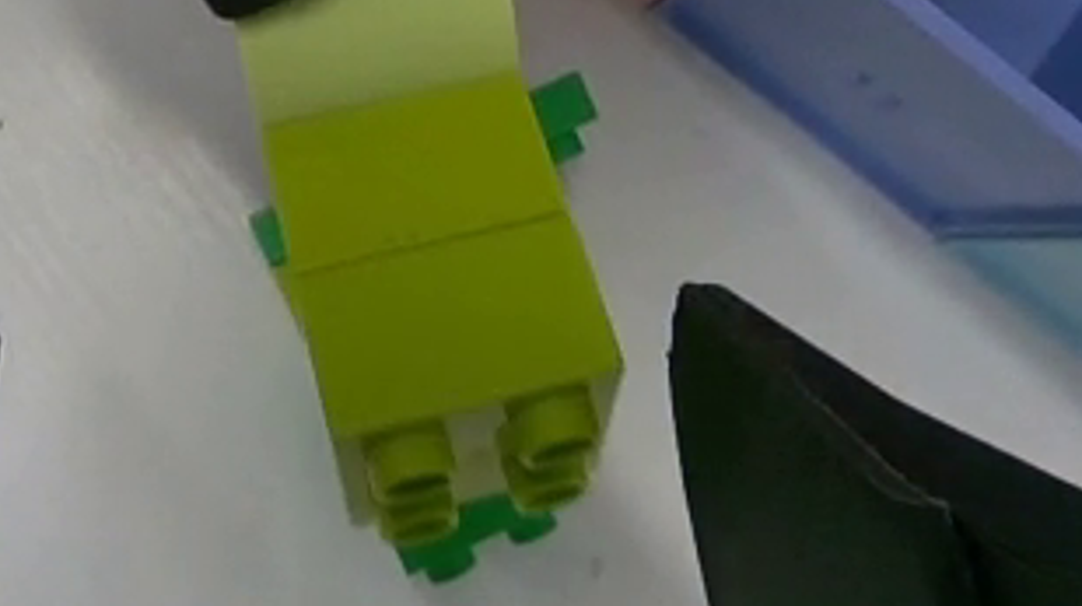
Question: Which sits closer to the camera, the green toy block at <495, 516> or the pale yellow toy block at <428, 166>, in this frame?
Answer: the pale yellow toy block

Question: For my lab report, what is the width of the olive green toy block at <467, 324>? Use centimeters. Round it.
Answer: approximately 2 centimeters

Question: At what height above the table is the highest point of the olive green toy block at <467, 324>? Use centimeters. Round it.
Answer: approximately 13 centimeters

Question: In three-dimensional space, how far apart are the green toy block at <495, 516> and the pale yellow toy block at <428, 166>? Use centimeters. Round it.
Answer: approximately 11 centimeters

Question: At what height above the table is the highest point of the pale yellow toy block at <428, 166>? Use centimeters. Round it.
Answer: approximately 12 centimeters

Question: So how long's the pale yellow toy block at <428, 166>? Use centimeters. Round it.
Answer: approximately 3 centimeters

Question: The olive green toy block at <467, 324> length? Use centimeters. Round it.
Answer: approximately 3 centimeters

